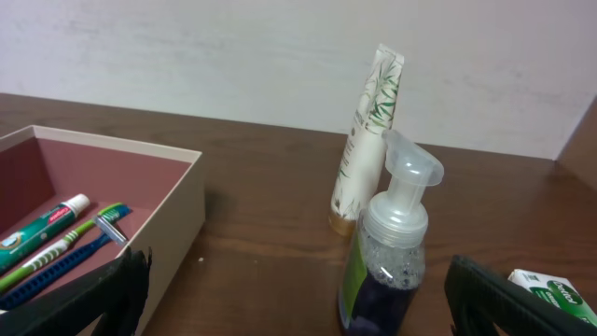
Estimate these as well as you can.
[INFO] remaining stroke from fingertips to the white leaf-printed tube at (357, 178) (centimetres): 21.4
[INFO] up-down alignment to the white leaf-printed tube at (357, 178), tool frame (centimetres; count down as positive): 7.3
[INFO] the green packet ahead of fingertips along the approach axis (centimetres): 14.0
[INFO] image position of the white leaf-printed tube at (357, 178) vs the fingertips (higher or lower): higher
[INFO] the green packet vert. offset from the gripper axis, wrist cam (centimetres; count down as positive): 15.1
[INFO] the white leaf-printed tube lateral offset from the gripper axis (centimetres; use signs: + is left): -6.4
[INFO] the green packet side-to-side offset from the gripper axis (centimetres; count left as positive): -24.0
